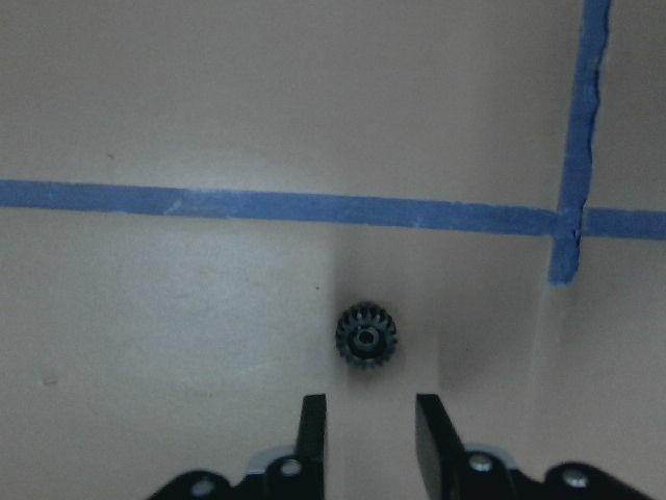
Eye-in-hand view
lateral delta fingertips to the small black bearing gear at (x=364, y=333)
0.1 centimetres to the left, more or less.

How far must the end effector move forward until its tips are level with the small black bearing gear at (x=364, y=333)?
Around 1.8 centimetres to go.

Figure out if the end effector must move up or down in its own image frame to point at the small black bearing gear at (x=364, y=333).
Shift up.

